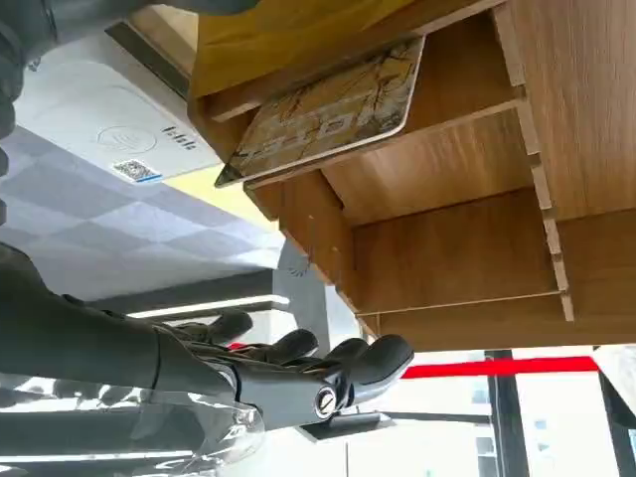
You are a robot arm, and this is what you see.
How far from the camera would you say the spot at (489, 452) is? Round it. Write numbers in words.
Answer:
three hundred twenty-five centimetres
Camera distance of the spot at (384, 99)? Round it. Write numbers in words.
Answer:
ten centimetres
Depth to the spot at (450, 109), please. Round it. Write numbers in words.
Answer:
thirteen centimetres
In this picture, how far from the camera is the spot at (401, 35)? Round it. Write numbers in words.
Answer:
twelve centimetres
How do the spot at (594, 449) and the spot at (175, 225) compare, which is closer to the camera?
Answer:
the spot at (175, 225)
